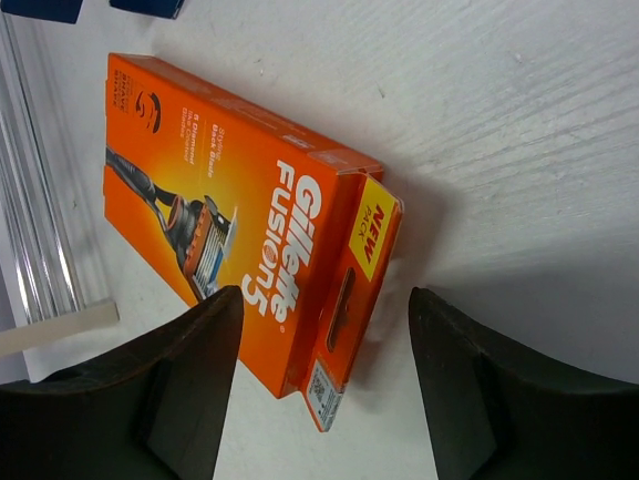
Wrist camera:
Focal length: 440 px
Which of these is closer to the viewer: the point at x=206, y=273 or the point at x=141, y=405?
the point at x=141, y=405
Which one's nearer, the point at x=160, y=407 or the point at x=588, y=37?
the point at x=160, y=407
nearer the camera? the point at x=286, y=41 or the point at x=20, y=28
the point at x=286, y=41
